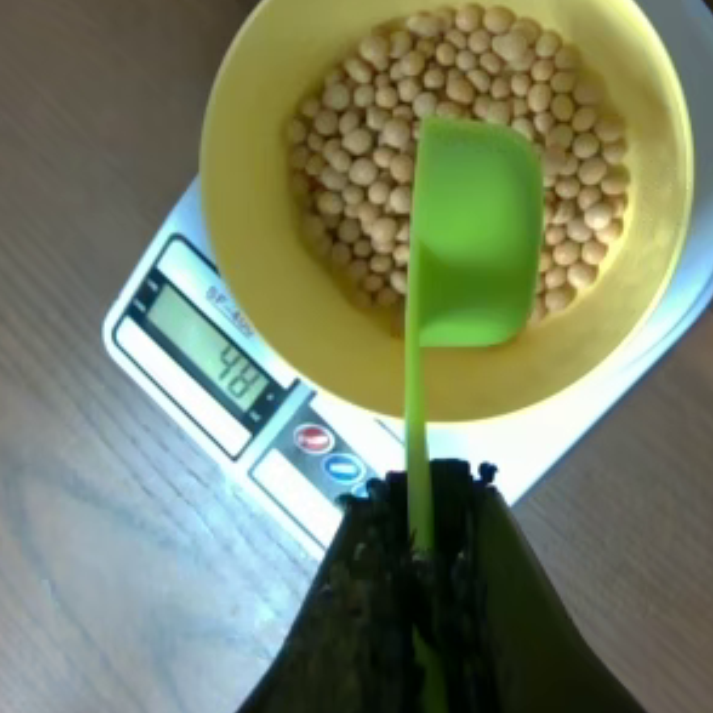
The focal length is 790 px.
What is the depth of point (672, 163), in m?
0.179
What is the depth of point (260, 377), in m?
0.278
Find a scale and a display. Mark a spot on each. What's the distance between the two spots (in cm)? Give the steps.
Scale: pixel (299, 447), depth ≈ 27.6 cm
Display: pixel (212, 355), depth ≈ 28.3 cm
Difference in the image plane ≈ 4.5 cm
Depth difference = 28.3 - 27.6 = 0.7 cm
Straight-line distance = sqrt(difference in the image plane^2 + depth difference^2) = sqrt(4.5^2 + 0.7^2) = 4.6 cm
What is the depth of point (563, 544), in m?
0.273
